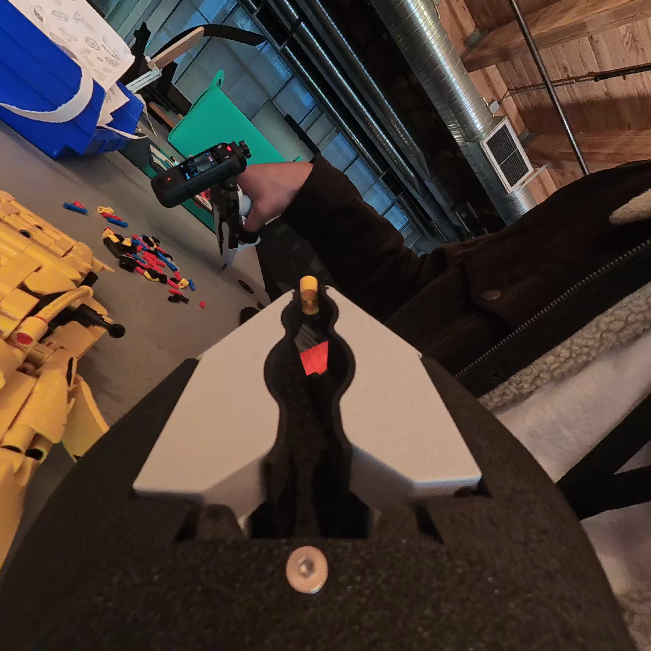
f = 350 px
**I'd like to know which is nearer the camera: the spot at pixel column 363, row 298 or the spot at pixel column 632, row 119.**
the spot at pixel column 363, row 298

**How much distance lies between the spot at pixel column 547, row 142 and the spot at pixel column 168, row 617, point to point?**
about 5034 millimeters

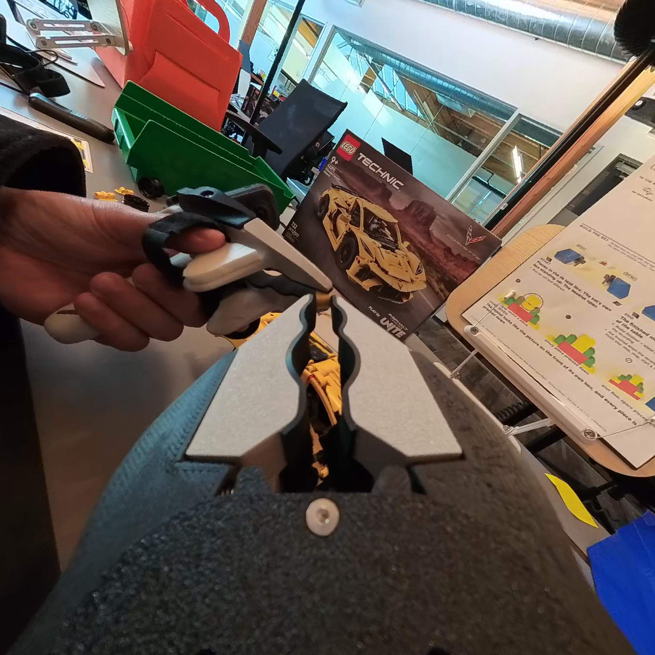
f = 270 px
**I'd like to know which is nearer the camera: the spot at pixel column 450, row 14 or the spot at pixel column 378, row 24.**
the spot at pixel column 450, row 14

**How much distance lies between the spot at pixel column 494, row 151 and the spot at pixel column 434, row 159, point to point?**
about 760 millimeters

